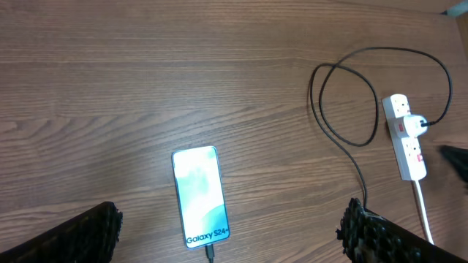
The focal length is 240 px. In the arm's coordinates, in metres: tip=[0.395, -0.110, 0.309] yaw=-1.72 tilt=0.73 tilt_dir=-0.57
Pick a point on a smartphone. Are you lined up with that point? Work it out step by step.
Smartphone: pixel (197, 174)
Going straight down, the gripper lands at: (166, 188)
Error right in the picture ≈ 0.050 m
Error up in the picture ≈ 0.023 m
Picture right, in the arm's axes = (cos(yaw), sin(yaw)) = (cos(-1.72), sin(-1.72)) = (-0.149, -0.989)
Picture up, in the arm's axes = (-sin(yaw), cos(yaw)) = (0.989, -0.149)
Move = error right × picture right + error up × picture up = 0.050 × (-0.149, -0.989) + 0.023 × (0.989, -0.149) = (0.015, -0.053) m
Goal = tip + move = (0.395, -0.110) + (0.015, -0.053) = (0.410, -0.163) m
Distance to move = √(0.015² + (-0.053)²) = 0.055 m
Lined up (within 0.02 m)? 0.055 ≥ 0.02, so no
